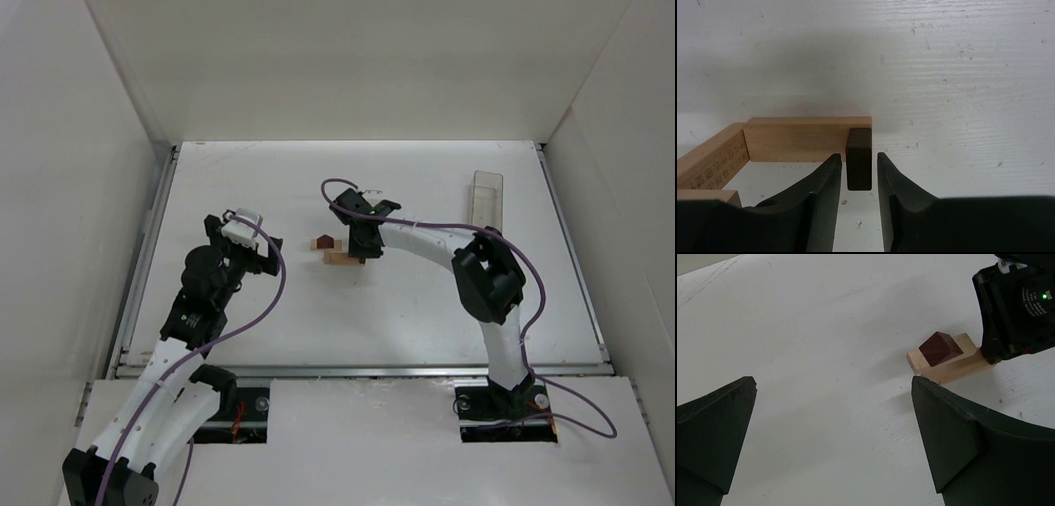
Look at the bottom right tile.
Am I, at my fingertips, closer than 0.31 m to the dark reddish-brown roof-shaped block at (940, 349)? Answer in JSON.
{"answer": true}
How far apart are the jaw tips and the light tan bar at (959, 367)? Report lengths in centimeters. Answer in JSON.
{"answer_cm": 27.3}
